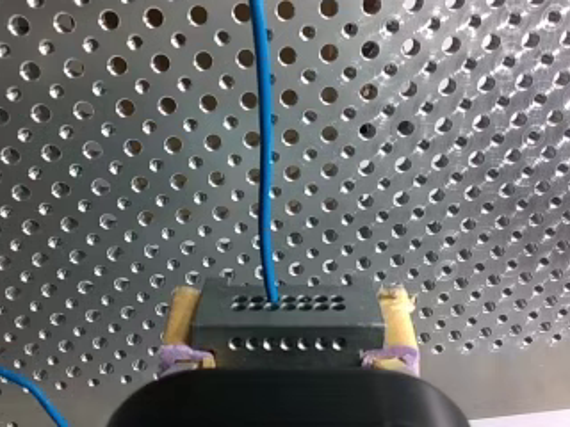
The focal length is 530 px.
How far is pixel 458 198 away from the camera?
0.983 ft

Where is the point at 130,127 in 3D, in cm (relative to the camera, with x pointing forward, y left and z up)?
(26.5, 7.6, 4.2)

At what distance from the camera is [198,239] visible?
294 millimetres

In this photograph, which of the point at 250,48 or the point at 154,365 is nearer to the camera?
the point at 250,48

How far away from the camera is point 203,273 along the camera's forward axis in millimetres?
305

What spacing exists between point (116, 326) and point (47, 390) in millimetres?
63

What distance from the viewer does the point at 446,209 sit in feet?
0.991

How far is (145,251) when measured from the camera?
0.967 feet

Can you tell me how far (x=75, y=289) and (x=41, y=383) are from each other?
0.239 feet

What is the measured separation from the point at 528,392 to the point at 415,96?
0.756 ft

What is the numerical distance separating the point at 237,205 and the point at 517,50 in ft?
0.526

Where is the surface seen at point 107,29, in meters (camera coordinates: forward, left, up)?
(0.245, 0.080, 0.083)

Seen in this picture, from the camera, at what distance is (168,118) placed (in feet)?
0.870

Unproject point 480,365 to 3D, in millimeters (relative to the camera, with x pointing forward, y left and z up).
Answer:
(355, -129, -101)

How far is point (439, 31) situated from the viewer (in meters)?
0.260

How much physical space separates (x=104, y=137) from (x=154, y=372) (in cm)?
15.1

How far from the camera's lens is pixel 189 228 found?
0.956 feet

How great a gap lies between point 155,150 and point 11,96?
0.070 metres

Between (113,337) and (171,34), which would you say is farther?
(113,337)

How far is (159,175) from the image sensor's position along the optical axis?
27.7 cm

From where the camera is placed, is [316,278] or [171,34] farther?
[316,278]
